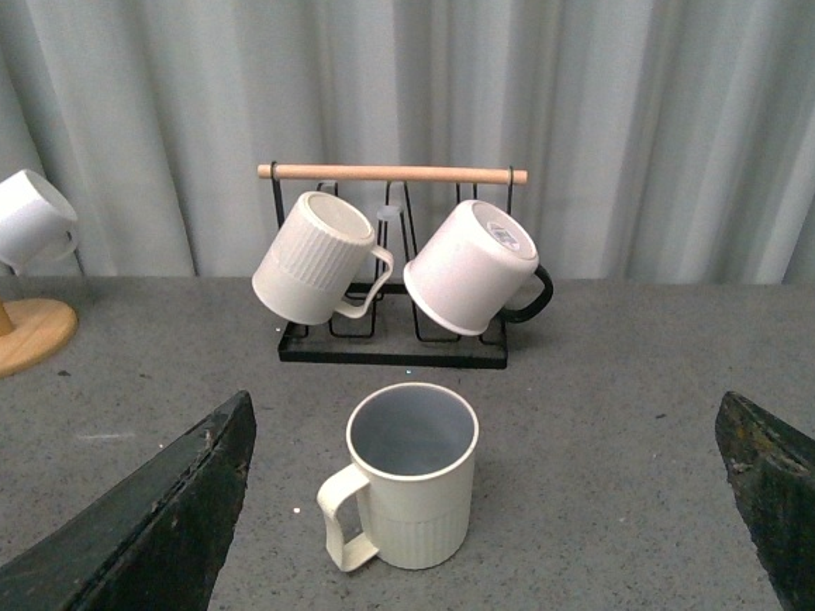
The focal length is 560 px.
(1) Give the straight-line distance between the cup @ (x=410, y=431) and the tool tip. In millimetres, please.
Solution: 319 mm
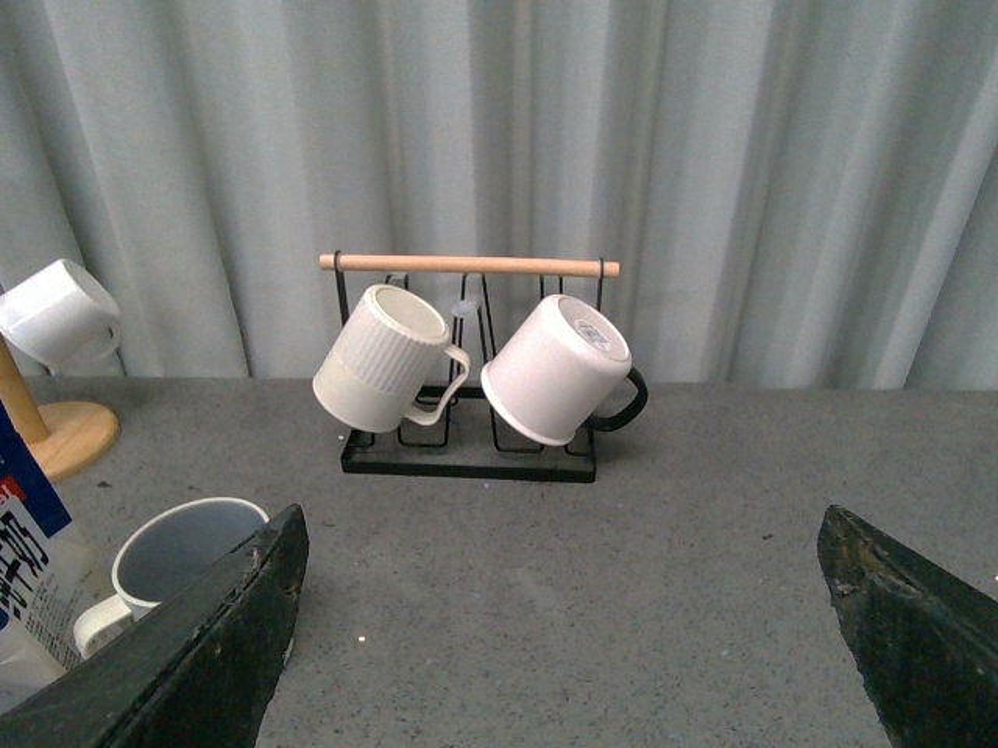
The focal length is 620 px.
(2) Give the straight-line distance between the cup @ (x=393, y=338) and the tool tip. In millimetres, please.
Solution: 374 mm
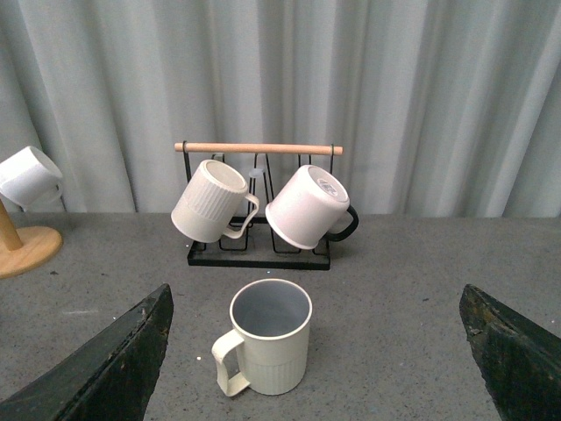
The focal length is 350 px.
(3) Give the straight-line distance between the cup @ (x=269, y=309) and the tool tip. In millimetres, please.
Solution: 319 mm
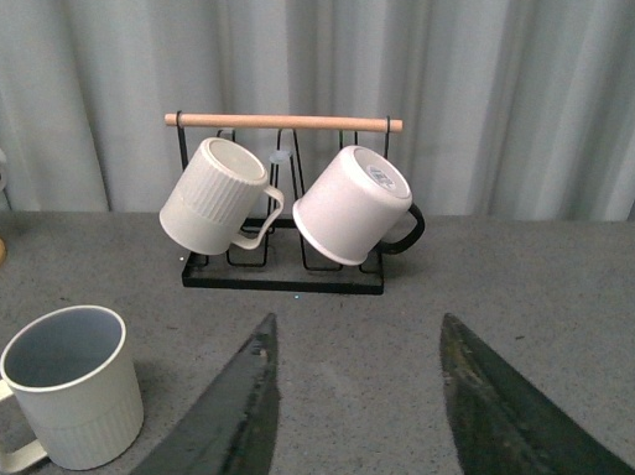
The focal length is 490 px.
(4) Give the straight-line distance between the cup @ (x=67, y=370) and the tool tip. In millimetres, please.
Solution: 357 mm
